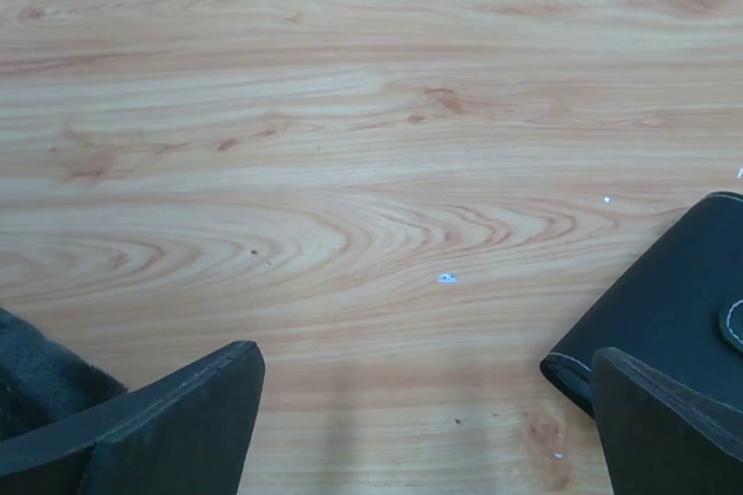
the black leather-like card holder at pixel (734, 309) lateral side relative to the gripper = right
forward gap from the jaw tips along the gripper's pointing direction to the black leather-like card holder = 4.2 centimetres
